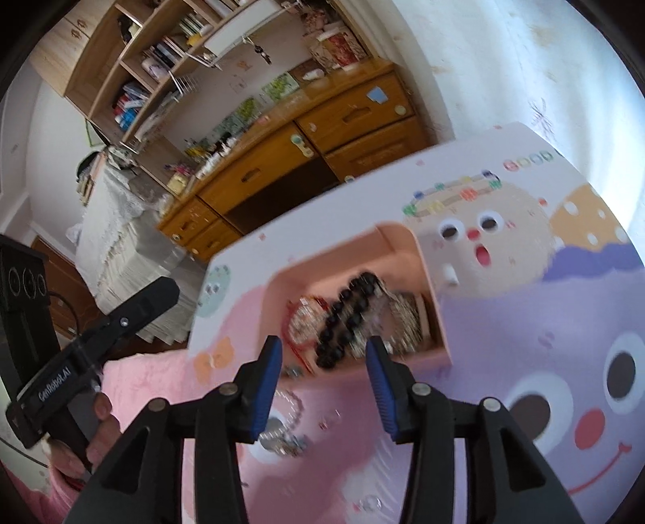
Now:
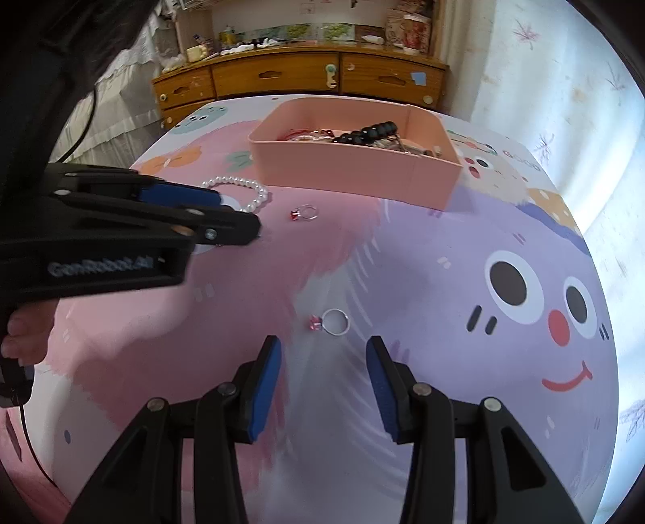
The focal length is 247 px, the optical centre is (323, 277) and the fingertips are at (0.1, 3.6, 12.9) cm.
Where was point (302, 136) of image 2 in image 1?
[300, 311]
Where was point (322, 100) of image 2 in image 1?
[296, 265]
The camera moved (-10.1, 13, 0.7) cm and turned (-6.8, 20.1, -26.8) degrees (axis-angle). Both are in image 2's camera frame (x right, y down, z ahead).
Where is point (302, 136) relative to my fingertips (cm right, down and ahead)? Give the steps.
Match in image 1: (300, 311)
Lens distortion: too large to triangulate
Depth by eye ≈ 24.5 cm
Right of the camera ≈ -2.4 cm
Down from the camera ≈ -15.9 cm
Offset = (right, down, depth) - fingertips = (-2.4, -15.9, 24.5) - (0.1, 3.6, 12.9) = (-2.5, -19.5, 11.6) cm
Would closing now pinch that exact spot? no
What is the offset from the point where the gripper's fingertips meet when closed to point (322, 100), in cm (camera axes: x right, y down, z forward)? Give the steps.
Match in image 1: (296, 265)
Lens distortion: noticeable, but triangulation still works here
Without the rotation = (296, 265) rotated by (6.8, -20.1, 26.8) degrees = (220, 199)
Disparity in x = 220 - 322 = -102 px
Pixels from centre = 220 - 323 = -103 px
Depth = (focal length · move right - pixels from centre · move ahead) / disparity = (247 · (-10.1) - (-103) · 0.7) / (-102) = (-2494.7 - (-72.1)) / (-102) = -2422.6 / (-102) = 23.8 cm
Right of the camera ≈ -0.1 cm
Down from the camera ≈ -21.1 cm
Offset = (right, down, depth) - fingertips = (-0.1, -21.1, 23.8) - (0.1, 3.6, 12.9) = (-0.2, -24.7, 10.9) cm
Would closing now pinch that exact spot? no
